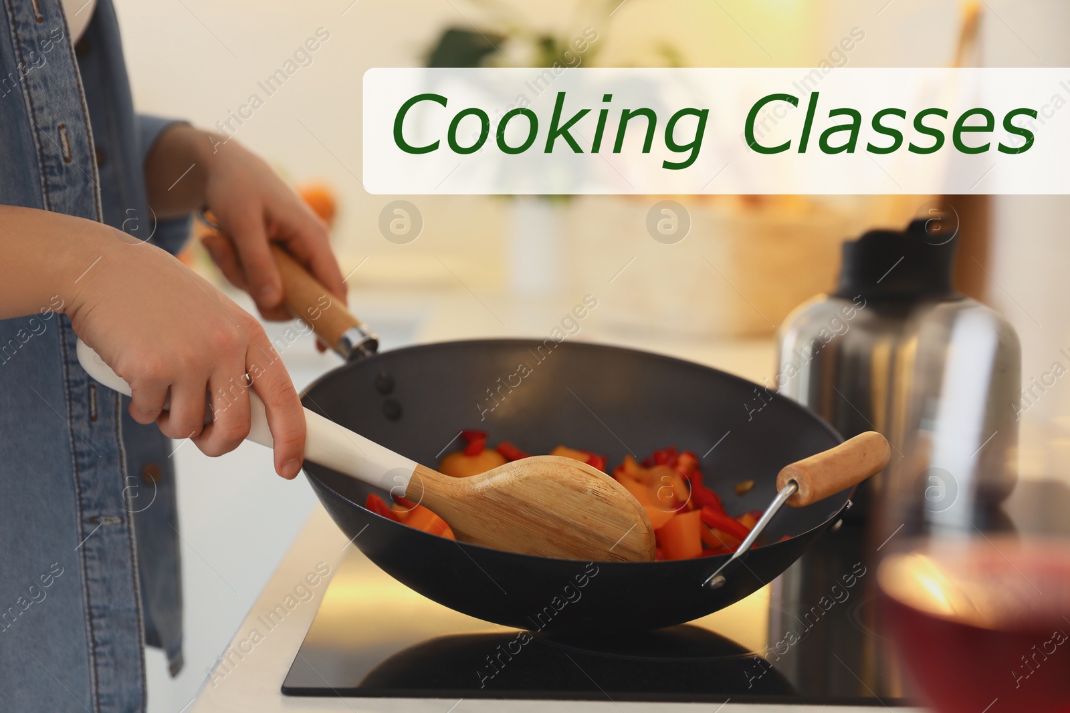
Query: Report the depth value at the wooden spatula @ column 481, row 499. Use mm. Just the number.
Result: 564
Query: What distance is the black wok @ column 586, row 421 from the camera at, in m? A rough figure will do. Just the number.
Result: 0.71
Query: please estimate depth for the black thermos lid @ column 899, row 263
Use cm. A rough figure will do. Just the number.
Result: 70
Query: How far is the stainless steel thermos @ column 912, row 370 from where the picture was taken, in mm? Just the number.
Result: 688
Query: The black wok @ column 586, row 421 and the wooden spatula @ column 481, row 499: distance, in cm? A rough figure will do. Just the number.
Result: 17
